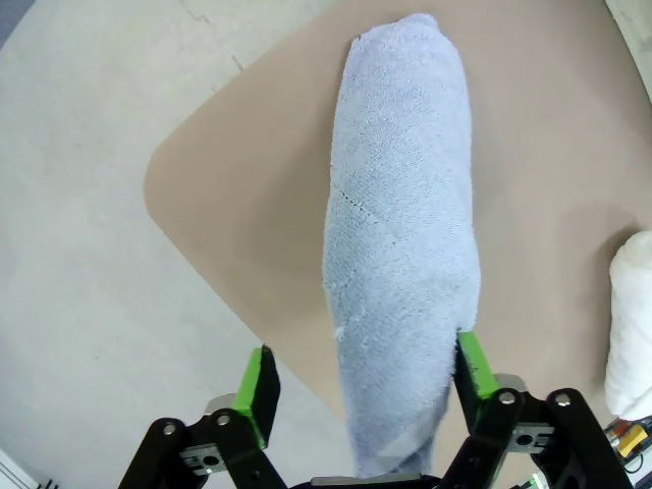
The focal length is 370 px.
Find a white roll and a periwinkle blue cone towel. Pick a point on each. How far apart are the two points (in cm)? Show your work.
White roll: pixel (628, 384), depth ≈ 26.4 cm
Periwinkle blue cone towel: pixel (401, 265), depth ≈ 13.5 cm
Offset in the image plane ≈ 30.8 cm
Depth offset = 26.4 - 13.5 = 12.9 cm
Total distance = √(offset in the image plane² + depth offset²) = √(30.8² + 12.9²) = 33.4 cm
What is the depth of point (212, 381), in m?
1.395
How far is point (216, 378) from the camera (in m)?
1.390
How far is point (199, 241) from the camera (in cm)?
27.4
